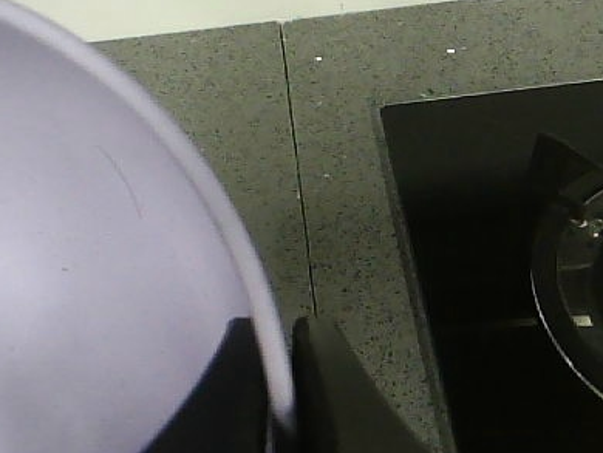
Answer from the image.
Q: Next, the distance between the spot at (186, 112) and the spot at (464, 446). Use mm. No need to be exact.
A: 280mm
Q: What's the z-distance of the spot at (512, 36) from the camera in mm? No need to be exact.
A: 538mm
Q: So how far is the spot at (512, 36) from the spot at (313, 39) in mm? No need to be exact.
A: 141mm
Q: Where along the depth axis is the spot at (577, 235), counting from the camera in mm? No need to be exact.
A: 424mm
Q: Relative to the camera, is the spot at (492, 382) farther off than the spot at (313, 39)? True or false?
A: false
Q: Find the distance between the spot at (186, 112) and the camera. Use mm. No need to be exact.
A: 518mm
